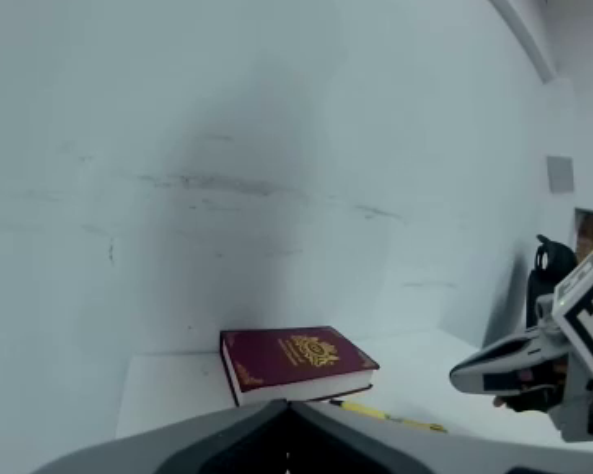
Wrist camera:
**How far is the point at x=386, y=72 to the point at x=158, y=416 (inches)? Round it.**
29 in

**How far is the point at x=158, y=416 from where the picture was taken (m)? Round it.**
0.22 m

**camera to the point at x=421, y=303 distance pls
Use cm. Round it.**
61 cm

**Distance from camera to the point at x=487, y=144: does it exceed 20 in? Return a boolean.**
true

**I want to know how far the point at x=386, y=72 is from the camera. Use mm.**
488 mm

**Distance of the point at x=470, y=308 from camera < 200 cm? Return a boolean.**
true

